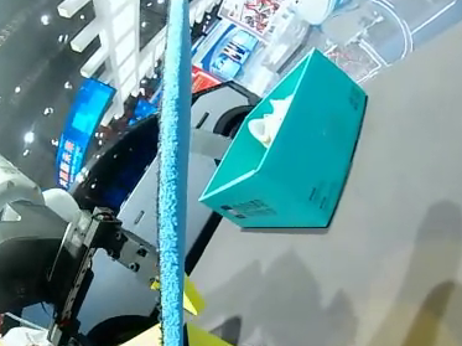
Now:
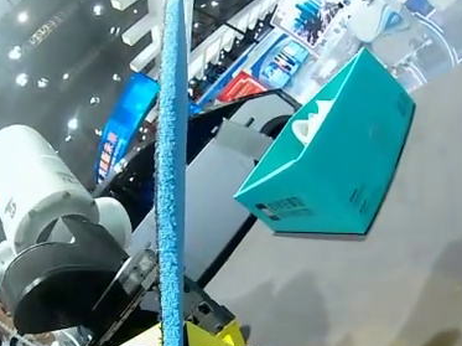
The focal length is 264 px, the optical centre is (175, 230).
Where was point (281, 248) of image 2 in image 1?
[251, 243]
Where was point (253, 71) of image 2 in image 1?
[203, 64]
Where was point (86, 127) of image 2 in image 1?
[42, 139]
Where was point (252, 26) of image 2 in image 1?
[199, 20]
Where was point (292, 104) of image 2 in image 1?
[245, 94]
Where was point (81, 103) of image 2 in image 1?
[35, 115]
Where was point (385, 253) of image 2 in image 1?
[347, 244]
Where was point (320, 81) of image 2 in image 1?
[270, 67]
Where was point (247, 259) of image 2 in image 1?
[219, 257]
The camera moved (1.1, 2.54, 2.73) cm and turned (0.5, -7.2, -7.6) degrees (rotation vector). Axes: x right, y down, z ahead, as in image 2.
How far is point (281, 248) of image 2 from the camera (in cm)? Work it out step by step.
In image 1: (251, 243)
Lens distortion: too large to triangulate
Depth ≈ 53.2 cm
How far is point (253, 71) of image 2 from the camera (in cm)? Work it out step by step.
In image 1: (203, 64)
Lens distortion: too large to triangulate
Depth ≈ 637.9 cm
